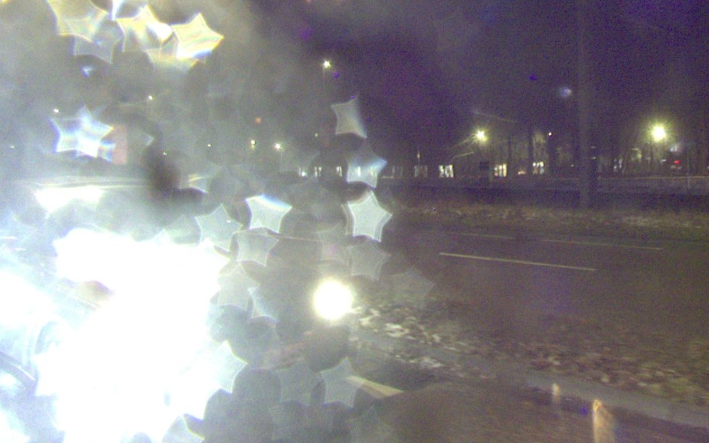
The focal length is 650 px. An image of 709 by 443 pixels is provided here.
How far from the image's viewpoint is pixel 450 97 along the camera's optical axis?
60289mm

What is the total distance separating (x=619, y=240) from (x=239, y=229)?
9249 mm

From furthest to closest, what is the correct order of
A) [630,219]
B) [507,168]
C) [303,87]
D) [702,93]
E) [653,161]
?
[303,87] → [507,168] → [653,161] → [702,93] → [630,219]

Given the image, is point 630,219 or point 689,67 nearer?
point 630,219

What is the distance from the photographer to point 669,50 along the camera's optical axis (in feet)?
147

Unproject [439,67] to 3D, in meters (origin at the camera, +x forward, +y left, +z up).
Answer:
(67.88, -8.99, 15.91)

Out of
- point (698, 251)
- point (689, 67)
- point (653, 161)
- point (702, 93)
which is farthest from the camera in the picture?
point (653, 161)

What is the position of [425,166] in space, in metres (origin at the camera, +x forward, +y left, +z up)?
(58.77, -6.45, 4.83)

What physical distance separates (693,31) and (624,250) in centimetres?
3954

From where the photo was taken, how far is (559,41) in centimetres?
4899

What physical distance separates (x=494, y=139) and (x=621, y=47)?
12.9 metres

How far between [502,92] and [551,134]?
31.6ft

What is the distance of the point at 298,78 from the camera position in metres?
77.2

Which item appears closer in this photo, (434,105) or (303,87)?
(434,105)

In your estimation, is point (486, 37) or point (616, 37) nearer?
point (616, 37)

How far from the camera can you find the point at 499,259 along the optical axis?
420 inches

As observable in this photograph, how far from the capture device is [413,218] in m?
17.0

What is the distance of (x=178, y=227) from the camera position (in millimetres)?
5392

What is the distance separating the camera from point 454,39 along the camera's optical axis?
64.0 metres

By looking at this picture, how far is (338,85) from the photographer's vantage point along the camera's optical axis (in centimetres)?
6661

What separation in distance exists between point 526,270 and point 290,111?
70.1 m

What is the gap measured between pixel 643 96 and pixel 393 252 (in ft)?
143

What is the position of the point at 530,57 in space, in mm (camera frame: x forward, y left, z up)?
(54107, -15031, 13537)
